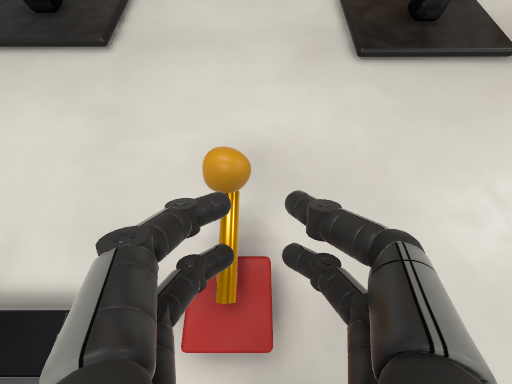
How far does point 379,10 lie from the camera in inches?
20.01

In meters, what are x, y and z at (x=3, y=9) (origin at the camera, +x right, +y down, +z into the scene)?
(-0.619, -0.447, 0.514)

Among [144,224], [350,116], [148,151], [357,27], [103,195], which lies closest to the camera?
[144,224]

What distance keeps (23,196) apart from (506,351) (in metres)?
0.68

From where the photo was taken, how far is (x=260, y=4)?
0.56 meters

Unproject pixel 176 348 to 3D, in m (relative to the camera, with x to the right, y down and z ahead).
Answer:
(-0.092, 0.182, 0.244)

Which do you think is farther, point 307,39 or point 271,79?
point 307,39

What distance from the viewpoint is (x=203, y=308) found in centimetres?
21.3

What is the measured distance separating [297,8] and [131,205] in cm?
62.8

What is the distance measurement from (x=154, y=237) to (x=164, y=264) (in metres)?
0.23

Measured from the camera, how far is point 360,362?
0.236 ft

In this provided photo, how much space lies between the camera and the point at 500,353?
0.792 feet

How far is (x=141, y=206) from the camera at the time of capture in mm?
318

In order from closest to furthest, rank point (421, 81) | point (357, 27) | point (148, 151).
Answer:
1. point (148, 151)
2. point (421, 81)
3. point (357, 27)

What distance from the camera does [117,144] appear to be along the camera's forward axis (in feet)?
1.20

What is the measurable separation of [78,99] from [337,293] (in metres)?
0.55

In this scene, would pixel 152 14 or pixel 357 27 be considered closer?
pixel 357 27

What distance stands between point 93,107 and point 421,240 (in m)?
0.60

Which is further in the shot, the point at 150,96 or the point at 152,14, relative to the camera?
the point at 152,14

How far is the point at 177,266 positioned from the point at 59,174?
1.193 ft

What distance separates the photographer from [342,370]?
0.23 metres

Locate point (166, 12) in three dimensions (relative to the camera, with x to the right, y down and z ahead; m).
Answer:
(-0.232, -0.465, 0.543)

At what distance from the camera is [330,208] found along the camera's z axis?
10.0cm
